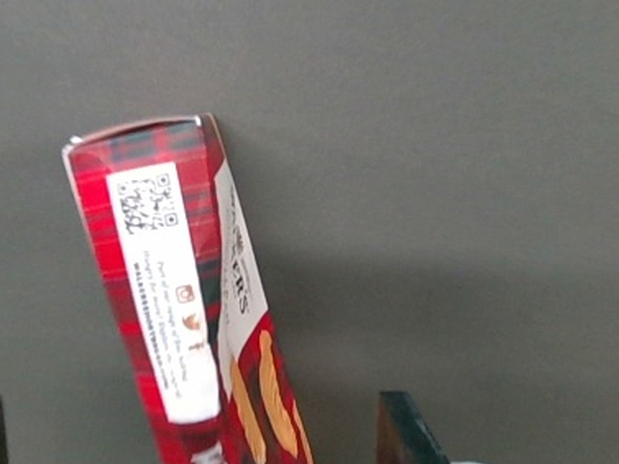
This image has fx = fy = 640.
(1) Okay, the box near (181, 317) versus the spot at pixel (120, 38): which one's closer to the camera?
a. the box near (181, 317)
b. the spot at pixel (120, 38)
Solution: a
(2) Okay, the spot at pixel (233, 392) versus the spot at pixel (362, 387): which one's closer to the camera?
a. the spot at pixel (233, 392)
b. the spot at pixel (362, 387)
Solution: a
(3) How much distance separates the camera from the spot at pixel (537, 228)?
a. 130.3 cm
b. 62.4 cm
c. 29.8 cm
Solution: c
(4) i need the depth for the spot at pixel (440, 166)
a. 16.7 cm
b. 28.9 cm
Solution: b
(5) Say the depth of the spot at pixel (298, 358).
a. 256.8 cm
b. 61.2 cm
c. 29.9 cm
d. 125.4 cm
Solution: c
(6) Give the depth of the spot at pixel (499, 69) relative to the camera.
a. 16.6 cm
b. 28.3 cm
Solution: b
